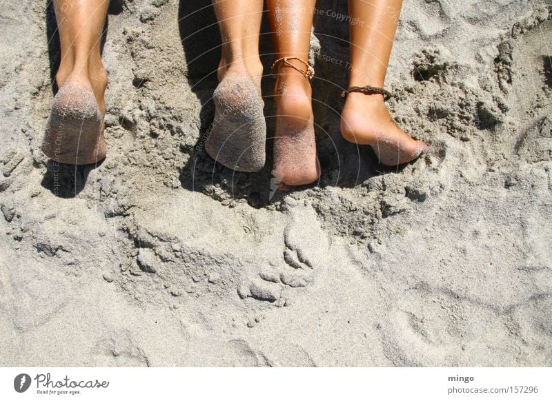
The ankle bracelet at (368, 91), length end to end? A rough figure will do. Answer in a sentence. My estimate is 8 cm.
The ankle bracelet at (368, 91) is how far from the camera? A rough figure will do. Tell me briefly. Looks like 85 cm.
